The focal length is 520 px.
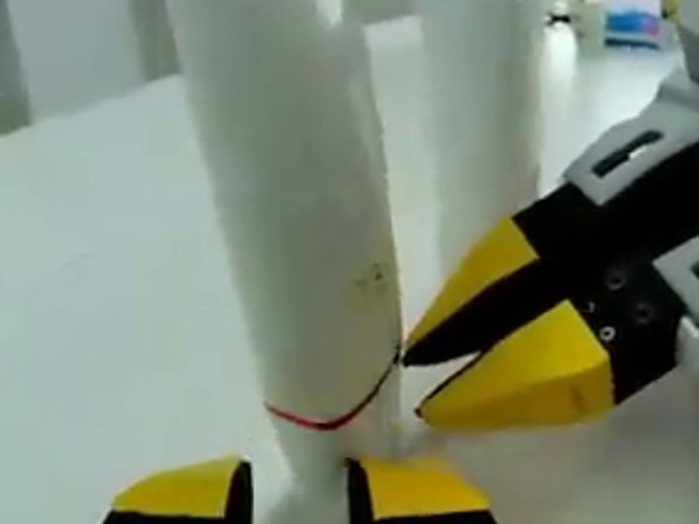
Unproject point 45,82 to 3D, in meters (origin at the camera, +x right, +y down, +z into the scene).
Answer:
(-1.419, -0.837, 2.050)

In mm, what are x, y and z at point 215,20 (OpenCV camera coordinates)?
(-21, -39, 76)

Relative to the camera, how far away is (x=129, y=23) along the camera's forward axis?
7.566 feet

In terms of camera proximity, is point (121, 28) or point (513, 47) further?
point (121, 28)

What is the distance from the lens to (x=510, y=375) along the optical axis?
11.6cm

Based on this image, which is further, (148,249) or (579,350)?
(148,249)

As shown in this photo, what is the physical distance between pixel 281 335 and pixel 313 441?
3.1cm

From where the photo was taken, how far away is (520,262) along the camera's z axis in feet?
0.48

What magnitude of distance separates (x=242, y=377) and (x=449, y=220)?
0.325ft

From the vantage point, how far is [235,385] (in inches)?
6.84

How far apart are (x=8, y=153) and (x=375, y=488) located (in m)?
0.66

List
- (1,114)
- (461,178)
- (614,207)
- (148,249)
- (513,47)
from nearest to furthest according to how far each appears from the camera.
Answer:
1. (614,207)
2. (513,47)
3. (461,178)
4. (148,249)
5. (1,114)

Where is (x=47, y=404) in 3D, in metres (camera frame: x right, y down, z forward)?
(-0.109, 0.055, 0.165)

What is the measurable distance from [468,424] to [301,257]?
60 mm

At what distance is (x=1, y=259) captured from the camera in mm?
279

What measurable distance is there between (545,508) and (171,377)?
131 mm

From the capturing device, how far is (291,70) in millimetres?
82

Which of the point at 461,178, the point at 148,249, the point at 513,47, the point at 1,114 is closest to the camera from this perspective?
the point at 513,47

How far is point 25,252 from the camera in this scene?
285 mm

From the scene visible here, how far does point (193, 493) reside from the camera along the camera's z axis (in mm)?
89

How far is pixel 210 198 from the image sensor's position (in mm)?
332

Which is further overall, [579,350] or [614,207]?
[614,207]

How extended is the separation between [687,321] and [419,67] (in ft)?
2.11
